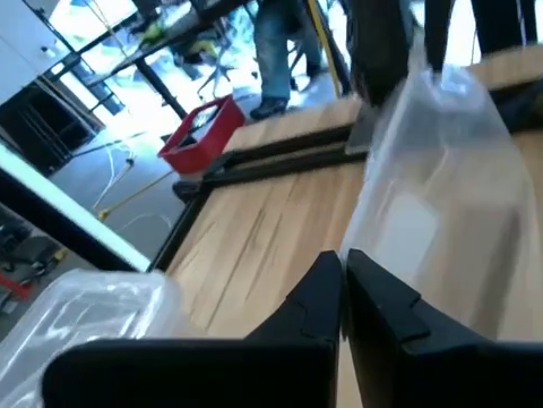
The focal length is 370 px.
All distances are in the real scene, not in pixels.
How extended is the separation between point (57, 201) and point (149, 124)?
8.664 ft

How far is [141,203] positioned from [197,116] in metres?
0.776

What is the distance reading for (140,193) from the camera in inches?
113.12

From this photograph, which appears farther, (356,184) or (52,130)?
(52,130)

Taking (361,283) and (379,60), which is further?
(379,60)

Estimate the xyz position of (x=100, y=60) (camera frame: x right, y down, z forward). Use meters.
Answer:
(-1.906, -1.600, 4.247)

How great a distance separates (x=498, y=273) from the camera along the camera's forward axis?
30.0 centimetres

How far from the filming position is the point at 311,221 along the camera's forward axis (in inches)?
18.88

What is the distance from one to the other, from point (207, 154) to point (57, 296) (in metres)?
2.127

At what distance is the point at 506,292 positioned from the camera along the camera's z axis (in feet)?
0.942

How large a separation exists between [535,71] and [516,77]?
2.1cm

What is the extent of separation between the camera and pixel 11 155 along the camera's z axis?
4.608 feet

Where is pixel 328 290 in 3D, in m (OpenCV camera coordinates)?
(0.012, 0.018, 0.077)

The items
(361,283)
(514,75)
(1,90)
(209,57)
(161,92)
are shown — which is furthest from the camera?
(1,90)

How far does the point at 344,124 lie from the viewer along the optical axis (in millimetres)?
556

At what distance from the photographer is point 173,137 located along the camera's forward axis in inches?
105.57

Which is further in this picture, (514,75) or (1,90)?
(1,90)

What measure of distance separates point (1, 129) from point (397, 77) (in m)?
4.853

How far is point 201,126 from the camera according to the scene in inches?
103.93

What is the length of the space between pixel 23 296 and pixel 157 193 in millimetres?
1272

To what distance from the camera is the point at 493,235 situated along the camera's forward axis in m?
0.322

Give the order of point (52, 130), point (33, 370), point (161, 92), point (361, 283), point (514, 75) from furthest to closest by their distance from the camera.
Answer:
point (52, 130) > point (161, 92) > point (514, 75) > point (33, 370) > point (361, 283)

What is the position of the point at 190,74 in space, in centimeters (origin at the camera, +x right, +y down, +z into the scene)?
(-79.0, -127.8, 369.2)
